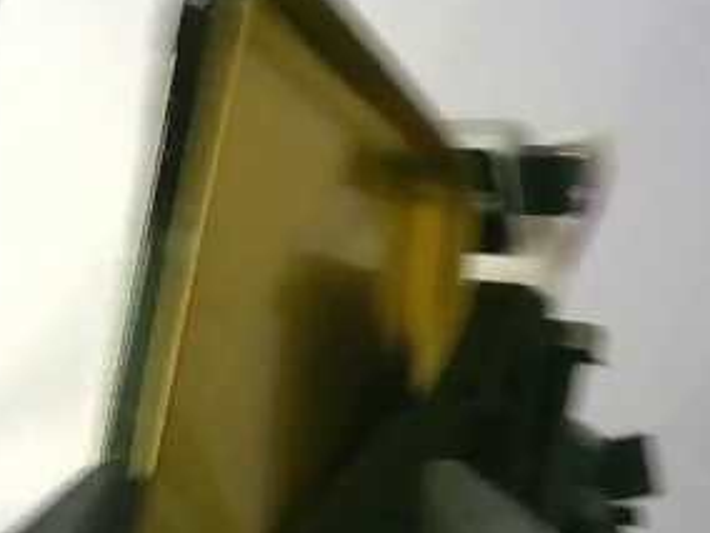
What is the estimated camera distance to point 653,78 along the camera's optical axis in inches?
28.80

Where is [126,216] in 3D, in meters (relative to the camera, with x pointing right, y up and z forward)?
(-0.200, 0.043, 0.850)

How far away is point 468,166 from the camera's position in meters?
0.341

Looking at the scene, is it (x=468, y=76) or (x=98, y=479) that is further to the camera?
(x=468, y=76)

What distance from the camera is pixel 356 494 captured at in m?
0.297

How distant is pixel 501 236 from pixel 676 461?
0.467m

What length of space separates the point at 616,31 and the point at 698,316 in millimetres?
215

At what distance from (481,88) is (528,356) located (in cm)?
49.2

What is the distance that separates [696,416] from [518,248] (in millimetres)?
453

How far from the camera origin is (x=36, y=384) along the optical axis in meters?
0.885

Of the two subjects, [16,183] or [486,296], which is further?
[16,183]

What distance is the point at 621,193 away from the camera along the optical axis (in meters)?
0.741

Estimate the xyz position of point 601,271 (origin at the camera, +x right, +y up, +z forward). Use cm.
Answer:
(18.3, -0.5, 74.8)

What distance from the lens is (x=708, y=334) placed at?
2.395 feet

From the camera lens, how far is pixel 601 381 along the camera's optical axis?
751mm

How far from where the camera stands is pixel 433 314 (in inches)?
13.67

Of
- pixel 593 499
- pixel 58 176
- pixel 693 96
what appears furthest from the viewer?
pixel 58 176

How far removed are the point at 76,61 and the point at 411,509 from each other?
0.664m

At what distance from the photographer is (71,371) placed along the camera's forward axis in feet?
2.870

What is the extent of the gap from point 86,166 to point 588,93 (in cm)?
42.4

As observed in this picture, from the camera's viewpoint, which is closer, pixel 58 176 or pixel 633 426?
pixel 633 426

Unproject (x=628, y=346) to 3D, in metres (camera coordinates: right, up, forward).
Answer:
(0.204, -0.061, 0.744)

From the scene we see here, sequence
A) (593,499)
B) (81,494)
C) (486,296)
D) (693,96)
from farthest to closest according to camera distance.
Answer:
(693,96) > (486,296) > (593,499) > (81,494)
